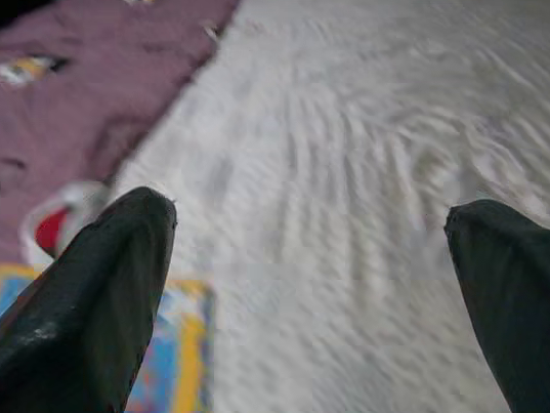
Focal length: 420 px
Distance (the point at (350,137), the point at (150,38)) (mm): 488
nearest to cam (the point at (472,135)|the point at (96,313)): point at (96,313)
the point at (350,137) distance to camera (mm): 570
range the point at (96,313) to the point at (395,156) (mm): 511
distance from the point at (103,89) to the point at (472,135) (mm): 541
the point at (150,38) depth (from camera) (mm): 815
